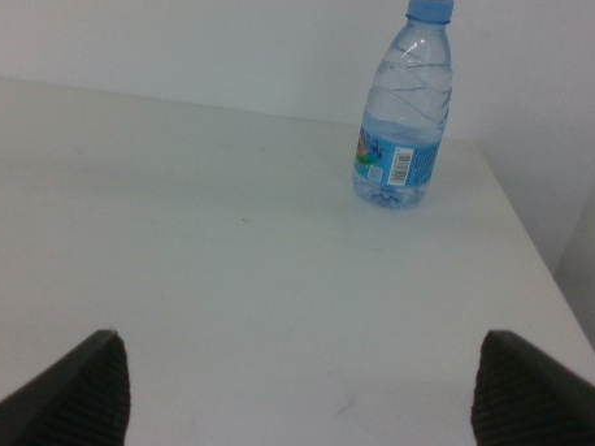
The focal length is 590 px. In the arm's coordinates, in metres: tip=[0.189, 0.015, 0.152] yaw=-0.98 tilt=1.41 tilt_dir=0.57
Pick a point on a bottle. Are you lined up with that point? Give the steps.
Bottle: pixel (405, 108)
Going straight down, the gripper lands: below the picture
Error right in the picture ≈ 0.098 m
Error up in the picture ≈ 0.341 m
Picture right, in the arm's axes = (cos(yaw), sin(yaw)) = (cos(-0.98), sin(-0.98)) = (0.557, -0.830)
Picture up, in the arm's axes = (-sin(yaw), cos(yaw)) = (0.830, 0.557)
Move = error right · picture right + error up · picture up = 0.098 · (0.557, -0.830) + 0.341 · (0.830, 0.557) = (0.338, 0.109) m
Goal = tip + move = (0.189, 0.015) + (0.338, 0.109) = (0.527, 0.124) m
Distance to move = √(0.338² + 0.109²) = 0.355 m
Lined up (within 0.02 m)? 0.355 ≥ 0.02, so no
